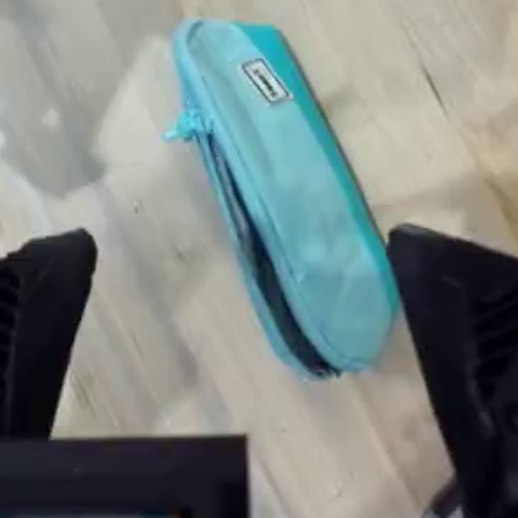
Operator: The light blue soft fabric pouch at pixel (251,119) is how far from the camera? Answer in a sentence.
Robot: The light blue soft fabric pouch at pixel (251,119) is at a depth of 37.4 centimetres.
